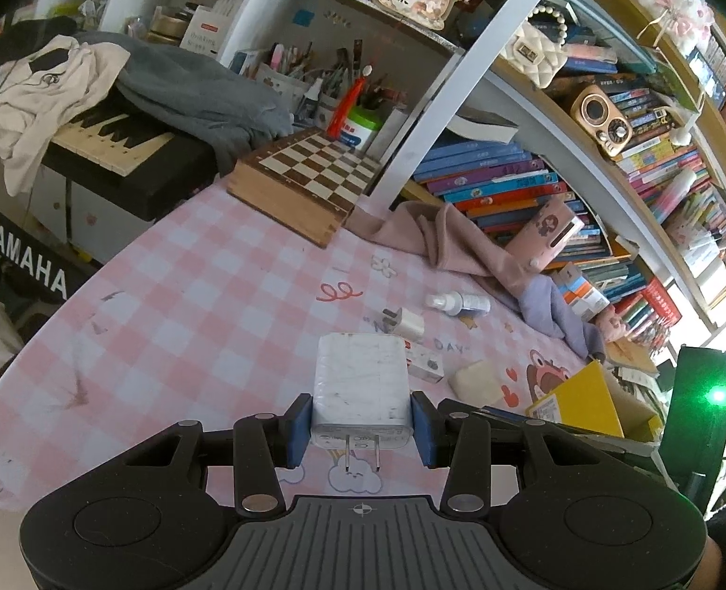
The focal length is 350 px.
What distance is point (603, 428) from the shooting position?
28.5 cm

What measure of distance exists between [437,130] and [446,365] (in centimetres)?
36.3

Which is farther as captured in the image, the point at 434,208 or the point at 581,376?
the point at 434,208

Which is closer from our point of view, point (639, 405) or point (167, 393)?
point (167, 393)

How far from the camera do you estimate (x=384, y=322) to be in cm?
36.2

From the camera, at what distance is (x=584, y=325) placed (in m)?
0.668

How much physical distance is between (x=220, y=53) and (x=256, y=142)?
296 millimetres

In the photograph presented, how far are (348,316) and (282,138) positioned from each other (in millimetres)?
297

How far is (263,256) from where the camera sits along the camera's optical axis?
0.350m

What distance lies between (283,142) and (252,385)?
13.98 inches

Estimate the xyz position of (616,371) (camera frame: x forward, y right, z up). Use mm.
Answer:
(627, 571, -163)

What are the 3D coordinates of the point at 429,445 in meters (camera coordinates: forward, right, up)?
(0.098, 0.020, -0.045)

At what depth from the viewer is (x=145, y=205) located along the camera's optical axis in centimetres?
31.6

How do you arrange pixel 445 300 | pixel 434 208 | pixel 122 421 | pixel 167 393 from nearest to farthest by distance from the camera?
pixel 122 421 < pixel 167 393 < pixel 445 300 < pixel 434 208

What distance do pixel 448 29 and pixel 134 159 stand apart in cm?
51.2

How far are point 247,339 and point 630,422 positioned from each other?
547 mm

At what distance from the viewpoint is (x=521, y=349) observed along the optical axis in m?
0.512

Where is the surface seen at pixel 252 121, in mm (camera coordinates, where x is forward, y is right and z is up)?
(421, -150, 237)

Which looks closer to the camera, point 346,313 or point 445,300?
point 346,313

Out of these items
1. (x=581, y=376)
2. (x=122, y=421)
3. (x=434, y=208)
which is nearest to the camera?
(x=122, y=421)

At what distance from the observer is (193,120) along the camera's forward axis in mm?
377

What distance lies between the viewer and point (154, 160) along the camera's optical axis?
33.5 cm

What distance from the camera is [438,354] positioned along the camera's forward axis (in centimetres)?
39.1
